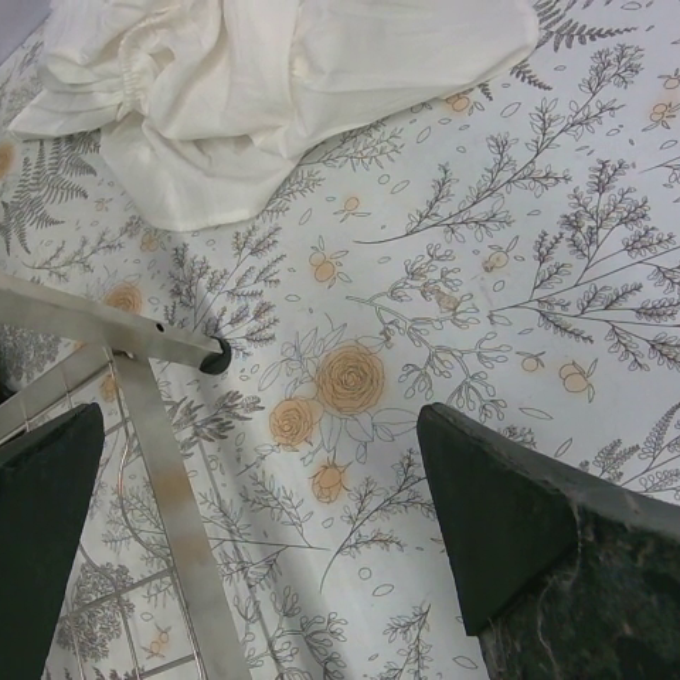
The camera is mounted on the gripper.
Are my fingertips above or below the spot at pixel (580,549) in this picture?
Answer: above
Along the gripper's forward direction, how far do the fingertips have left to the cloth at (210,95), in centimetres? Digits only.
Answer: 25.7
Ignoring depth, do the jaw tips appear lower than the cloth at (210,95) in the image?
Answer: yes
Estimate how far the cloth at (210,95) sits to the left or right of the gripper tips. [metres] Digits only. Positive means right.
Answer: -0.034
